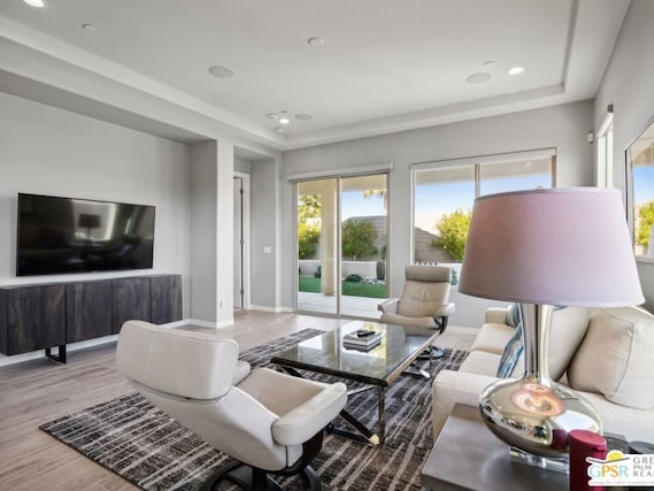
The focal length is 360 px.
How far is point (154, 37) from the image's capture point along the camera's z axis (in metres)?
3.13

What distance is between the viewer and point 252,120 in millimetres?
5316

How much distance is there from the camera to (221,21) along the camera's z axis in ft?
9.59

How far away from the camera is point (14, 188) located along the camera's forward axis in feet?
12.2

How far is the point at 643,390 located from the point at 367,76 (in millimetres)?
3645

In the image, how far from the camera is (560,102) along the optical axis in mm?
4426

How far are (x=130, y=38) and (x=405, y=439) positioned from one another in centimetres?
384

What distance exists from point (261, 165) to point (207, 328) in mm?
3066

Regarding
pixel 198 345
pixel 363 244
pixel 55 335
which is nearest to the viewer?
pixel 198 345

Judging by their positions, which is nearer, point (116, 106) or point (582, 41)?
point (582, 41)

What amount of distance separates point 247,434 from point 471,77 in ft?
13.6

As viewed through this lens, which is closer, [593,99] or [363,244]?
[593,99]

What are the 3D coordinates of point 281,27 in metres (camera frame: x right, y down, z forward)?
(-0.38, -1.83, 3.03)

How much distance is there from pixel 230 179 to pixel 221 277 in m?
1.48

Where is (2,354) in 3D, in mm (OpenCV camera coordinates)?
(-3197, 1077, 3550)

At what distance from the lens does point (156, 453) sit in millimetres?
2111

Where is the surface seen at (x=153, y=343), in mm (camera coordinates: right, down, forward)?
(-641, 361, 1333)

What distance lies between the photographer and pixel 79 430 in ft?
7.74

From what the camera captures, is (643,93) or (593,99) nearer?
(643,93)

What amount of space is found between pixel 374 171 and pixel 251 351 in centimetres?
324

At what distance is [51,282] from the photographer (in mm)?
3913

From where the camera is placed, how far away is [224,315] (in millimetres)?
5402

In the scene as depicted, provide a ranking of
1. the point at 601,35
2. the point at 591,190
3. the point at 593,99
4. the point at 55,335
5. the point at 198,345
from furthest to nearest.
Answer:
the point at 593,99
the point at 55,335
the point at 601,35
the point at 198,345
the point at 591,190
